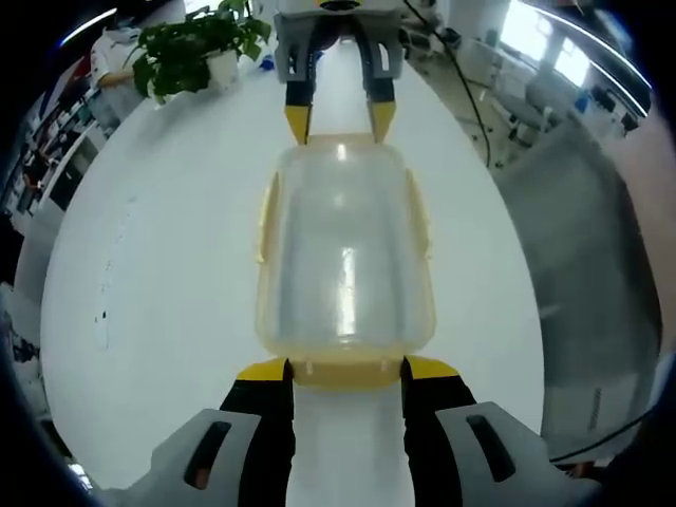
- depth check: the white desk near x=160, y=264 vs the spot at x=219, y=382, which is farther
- the white desk near x=160, y=264
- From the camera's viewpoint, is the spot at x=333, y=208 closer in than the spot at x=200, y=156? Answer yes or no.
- yes
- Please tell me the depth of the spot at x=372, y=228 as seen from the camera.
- about 203 mm
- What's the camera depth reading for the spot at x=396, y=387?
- about 166 mm
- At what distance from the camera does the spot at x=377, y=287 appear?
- about 183 mm
